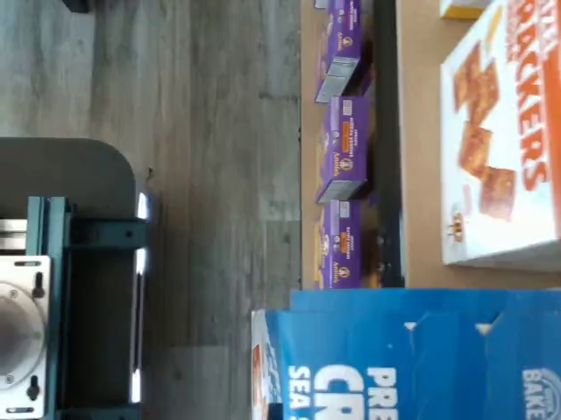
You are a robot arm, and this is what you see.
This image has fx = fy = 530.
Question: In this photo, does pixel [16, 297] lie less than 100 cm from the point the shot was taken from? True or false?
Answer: true

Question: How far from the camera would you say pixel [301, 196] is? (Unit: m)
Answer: ~1.048 m

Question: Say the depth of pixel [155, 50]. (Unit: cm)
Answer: ~112.1 cm

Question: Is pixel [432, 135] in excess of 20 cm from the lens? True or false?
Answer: true

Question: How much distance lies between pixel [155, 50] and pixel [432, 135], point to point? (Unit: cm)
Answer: ~89.7 cm

